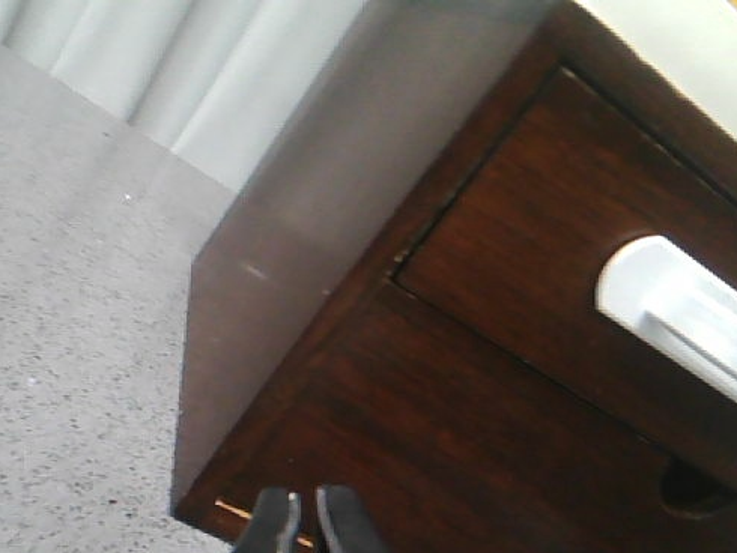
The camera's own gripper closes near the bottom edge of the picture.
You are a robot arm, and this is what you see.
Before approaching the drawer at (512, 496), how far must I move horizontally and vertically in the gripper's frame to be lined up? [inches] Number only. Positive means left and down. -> (-3.0, 3.3)
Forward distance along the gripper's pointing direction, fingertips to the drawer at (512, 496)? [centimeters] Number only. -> 14.0
